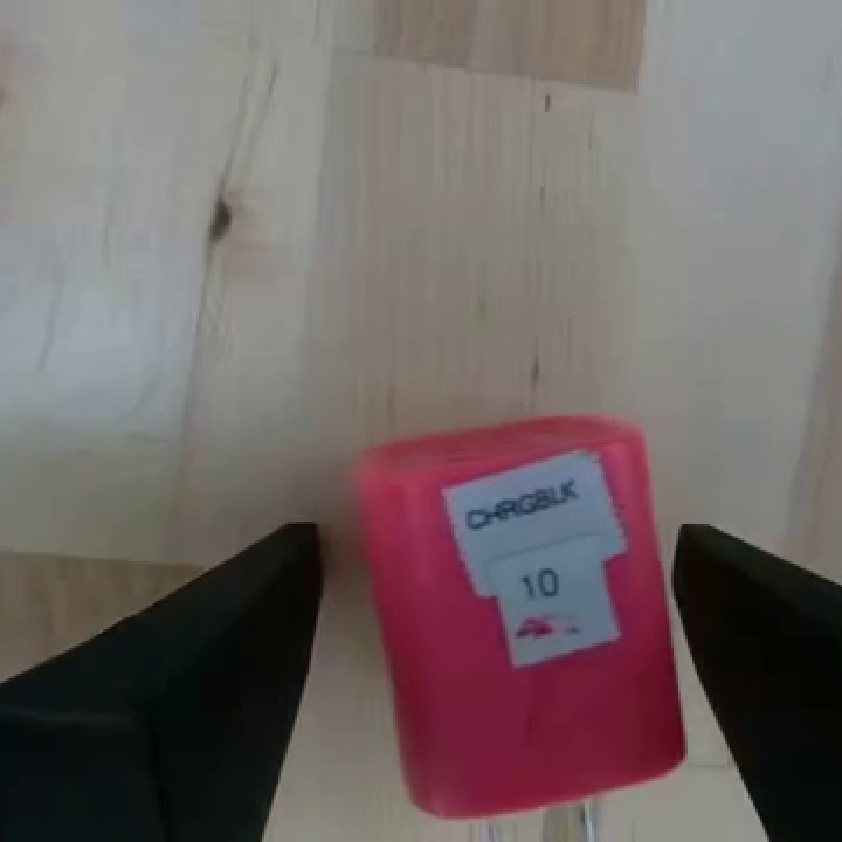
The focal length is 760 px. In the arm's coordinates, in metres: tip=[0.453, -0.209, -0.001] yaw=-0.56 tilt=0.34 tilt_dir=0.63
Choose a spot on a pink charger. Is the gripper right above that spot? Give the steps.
Pink charger: pixel (511, 548)
Spot straight below the gripper: (501, 560)
Offset right in the picture ≈ -0.006 m
Offset up in the picture ≈ 0.008 m
Picture right, in the arm's axes = (cos(yaw), sin(yaw)) = (cos(-0.56), sin(-0.56)) = (0.847, -0.531)
Picture up, in the arm's axes = (-sin(yaw), cos(yaw)) = (0.531, 0.847)
Move = offset right × picture right + offset up × picture up = -0.006 × (0.847, -0.531) + 0.008 × (0.531, 0.847) = (-0.001, 0.010) m
Target = tip + move = (0.453, -0.209) + (-0.001, 0.010) = (0.452, -0.199) m
Distance to move = √((-0.001)² + 0.010²) = 0.010 m
Lined up (within 0.02 m)? 0.010 < 0.02, so yes
